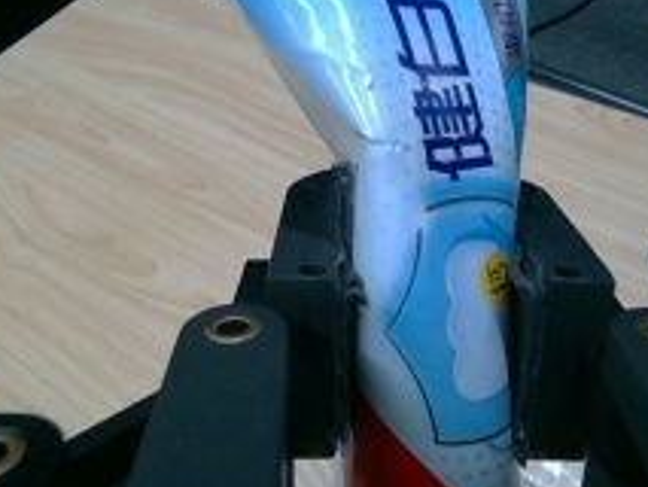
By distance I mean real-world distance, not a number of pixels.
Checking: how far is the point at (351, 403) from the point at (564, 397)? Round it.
About 3 cm
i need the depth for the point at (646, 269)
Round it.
About 33 cm
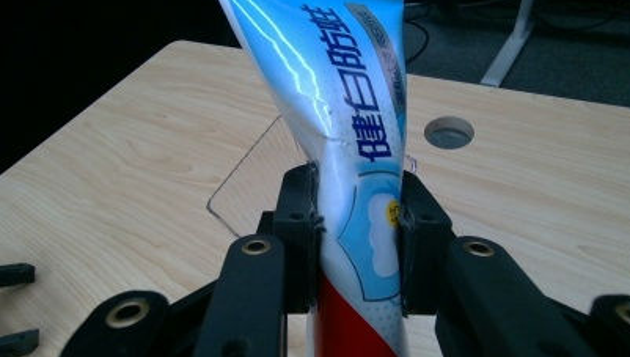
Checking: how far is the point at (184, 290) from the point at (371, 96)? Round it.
About 29 cm
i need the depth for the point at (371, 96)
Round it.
About 9 cm
